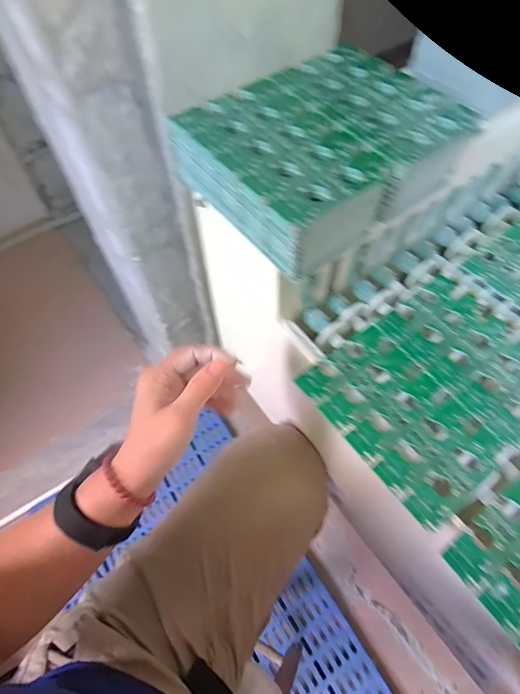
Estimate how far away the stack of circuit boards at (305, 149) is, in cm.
36.0
